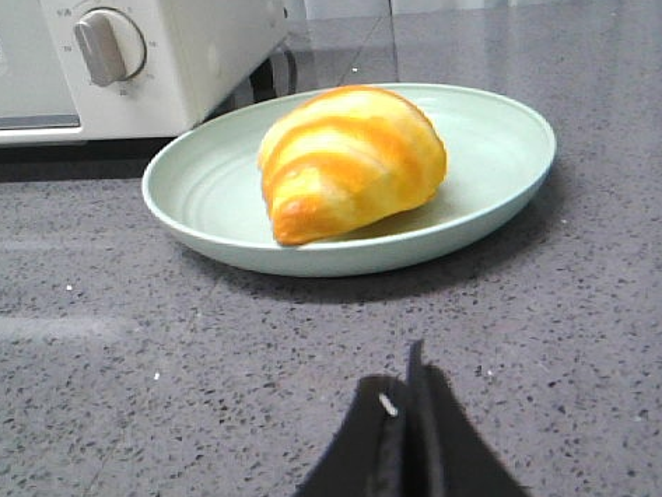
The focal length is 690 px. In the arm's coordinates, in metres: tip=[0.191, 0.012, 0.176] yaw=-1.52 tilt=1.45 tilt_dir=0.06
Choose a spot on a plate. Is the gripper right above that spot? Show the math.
Plate: at (203, 179)
Where the gripper would land: below the image
Offset right in the image: about -0.108 m
Offset up in the image: about 0.243 m
Image right, in the arm's axes = (cos(yaw), sin(yaw)) = (cos(-1.52), sin(-1.52)) = (0.051, -0.999)
Image up, in the arm's axes = (-sin(yaw), cos(yaw)) = (0.999, 0.051)
Move = offset right * image right + offset up * image up = -0.108 * (0.051, -0.999) + 0.243 * (0.999, 0.051) = (0.237, 0.120) m
New position = tip + move = (0.191, 0.012) + (0.237, 0.120) = (0.428, 0.132) m
Length of the move = sqrt(0.237^2 + 0.120^2) = 0.266 m
Lined up (within 0.02 m)? 0.266 >= 0.02, so no
